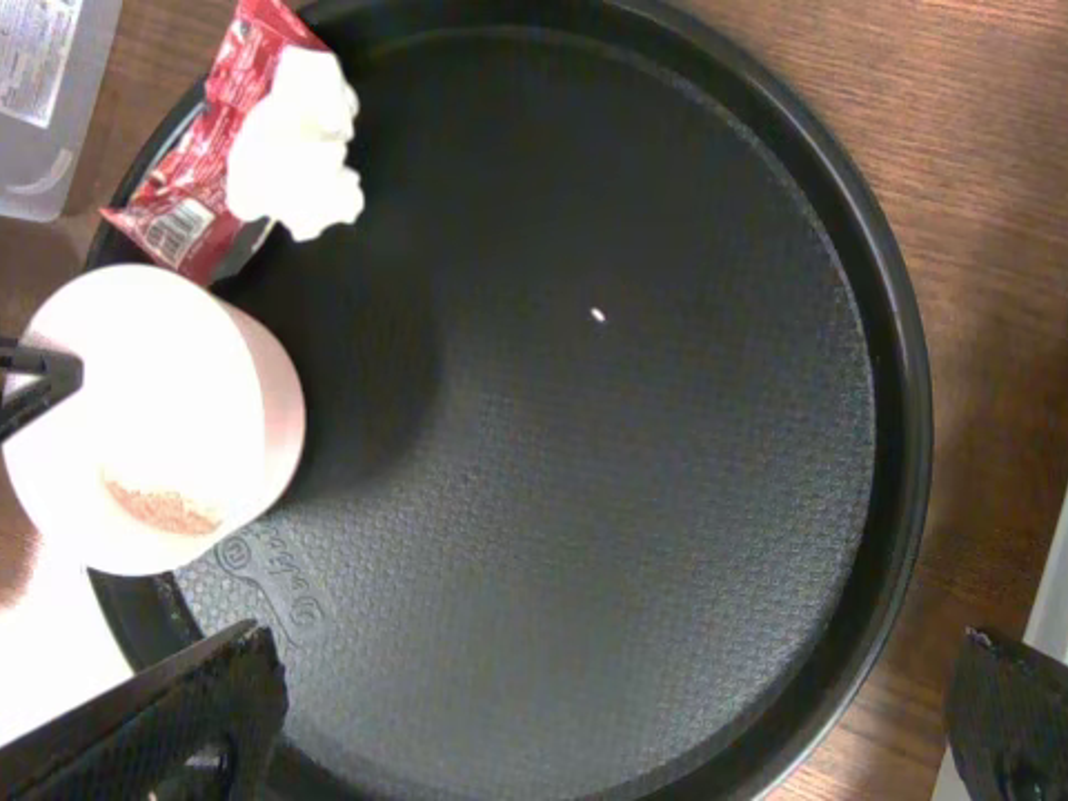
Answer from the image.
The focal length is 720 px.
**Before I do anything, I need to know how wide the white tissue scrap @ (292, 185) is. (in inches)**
1.6

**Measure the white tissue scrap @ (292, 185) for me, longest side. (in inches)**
2.8

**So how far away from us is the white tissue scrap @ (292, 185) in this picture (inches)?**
11.1

